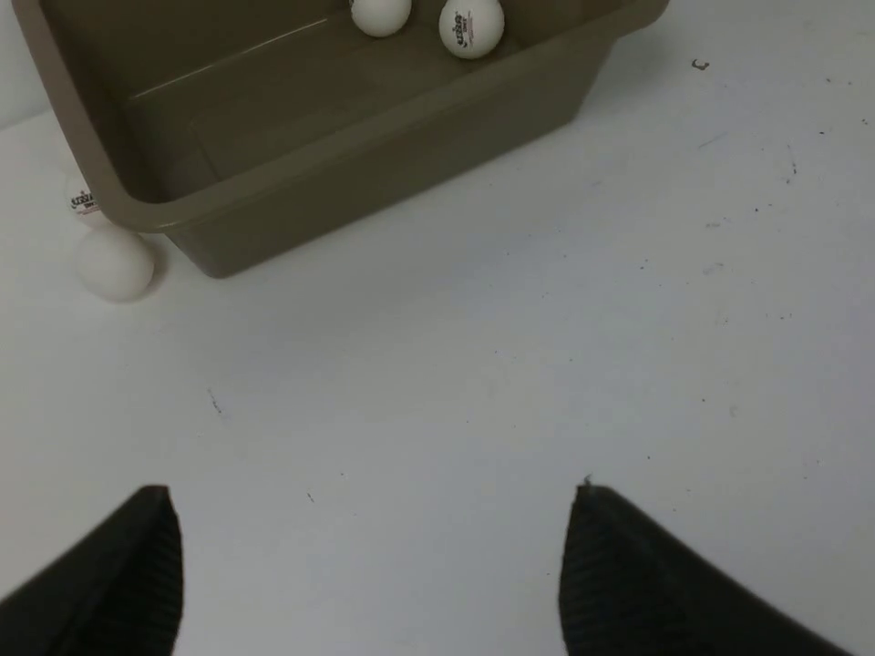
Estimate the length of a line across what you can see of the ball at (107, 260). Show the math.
True size: about 4.1 cm
Edges: (77, 245), (149, 281)
Size in the image = sqrt((149 - 77)^2 + (281 - 245)^2) = 80 px
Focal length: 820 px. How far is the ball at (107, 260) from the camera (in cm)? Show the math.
Distance from the camera = focal length * true size / size in the image = 820 * 4.1 / 80 = 42.0 cm
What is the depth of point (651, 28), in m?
0.564
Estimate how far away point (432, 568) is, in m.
0.370
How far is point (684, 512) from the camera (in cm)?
37.9
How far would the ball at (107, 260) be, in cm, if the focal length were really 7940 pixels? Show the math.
Distance from the camera = focal length * true size / size in the image = 7940 * 4.1 / 80 = 406.9 cm
